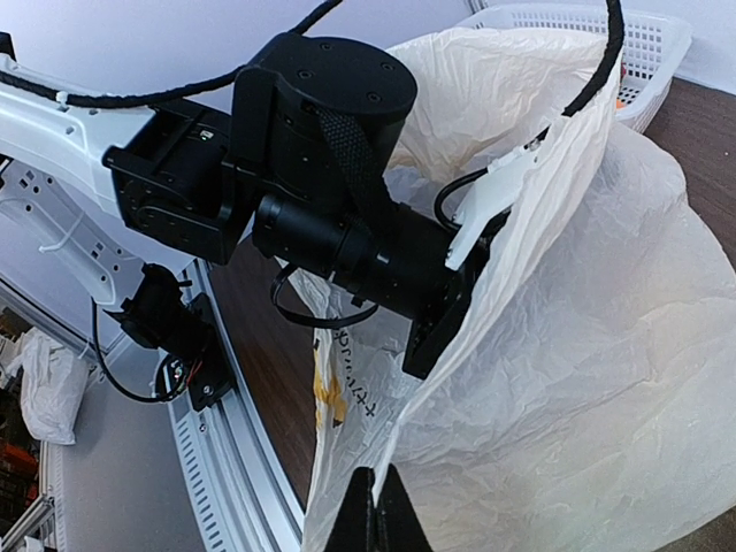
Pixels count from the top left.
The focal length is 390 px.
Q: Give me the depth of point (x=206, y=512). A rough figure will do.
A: 34cm.
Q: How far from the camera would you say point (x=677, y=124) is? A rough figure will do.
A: 35cm.
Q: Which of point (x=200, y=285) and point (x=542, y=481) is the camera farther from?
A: Point (x=200, y=285).
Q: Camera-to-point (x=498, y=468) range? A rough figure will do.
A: 24cm.
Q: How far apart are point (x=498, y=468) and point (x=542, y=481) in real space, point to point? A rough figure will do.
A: 3cm.
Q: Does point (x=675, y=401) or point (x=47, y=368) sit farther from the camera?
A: Point (x=47, y=368).
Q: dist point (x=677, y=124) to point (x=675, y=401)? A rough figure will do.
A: 34cm.
